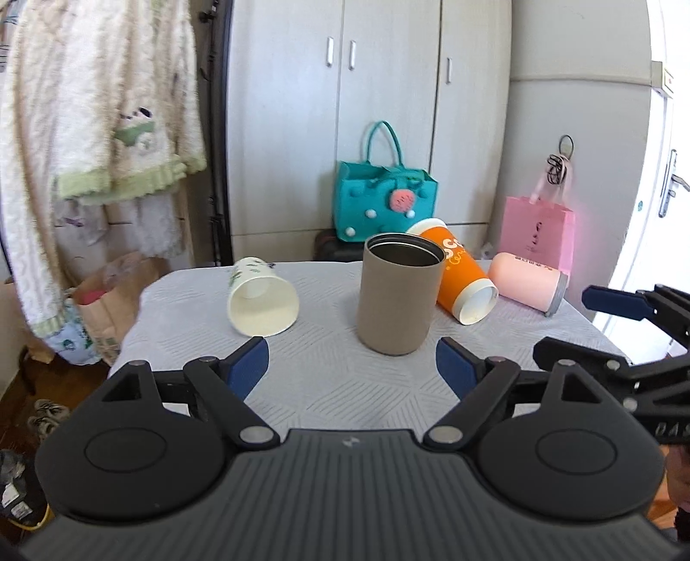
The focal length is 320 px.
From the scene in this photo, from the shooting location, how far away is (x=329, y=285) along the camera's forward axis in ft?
1.369

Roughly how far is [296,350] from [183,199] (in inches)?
37.28

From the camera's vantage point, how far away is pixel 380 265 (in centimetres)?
27.1

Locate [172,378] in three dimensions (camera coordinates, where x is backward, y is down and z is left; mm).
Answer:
(-86, 35, 56)

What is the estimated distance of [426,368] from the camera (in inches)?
11.63

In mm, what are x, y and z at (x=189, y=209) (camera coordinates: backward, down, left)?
(-1079, -216, 590)

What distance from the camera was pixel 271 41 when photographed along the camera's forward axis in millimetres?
768

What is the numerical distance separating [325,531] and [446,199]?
1.271 metres

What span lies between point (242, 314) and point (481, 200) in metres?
1.212

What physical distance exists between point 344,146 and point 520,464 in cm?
104.4

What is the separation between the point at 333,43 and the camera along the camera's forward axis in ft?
2.704

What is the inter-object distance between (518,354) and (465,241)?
1093mm

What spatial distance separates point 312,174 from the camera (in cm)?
100.6

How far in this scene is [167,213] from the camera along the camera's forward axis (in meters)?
0.903

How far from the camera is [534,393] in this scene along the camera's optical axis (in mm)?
85

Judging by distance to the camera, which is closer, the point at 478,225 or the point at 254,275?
the point at 254,275

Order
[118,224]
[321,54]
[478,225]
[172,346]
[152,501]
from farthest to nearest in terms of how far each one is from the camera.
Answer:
[478,225] → [118,224] → [321,54] → [172,346] → [152,501]

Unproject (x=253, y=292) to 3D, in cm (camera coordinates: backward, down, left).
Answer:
(-30.9, 2.5, 9.5)

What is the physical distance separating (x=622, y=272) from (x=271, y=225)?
3.740ft

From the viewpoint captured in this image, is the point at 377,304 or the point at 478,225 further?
the point at 478,225

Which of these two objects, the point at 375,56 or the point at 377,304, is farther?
the point at 375,56

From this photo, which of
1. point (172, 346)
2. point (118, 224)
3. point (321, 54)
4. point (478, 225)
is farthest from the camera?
point (478, 225)

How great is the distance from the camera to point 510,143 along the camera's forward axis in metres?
1.162
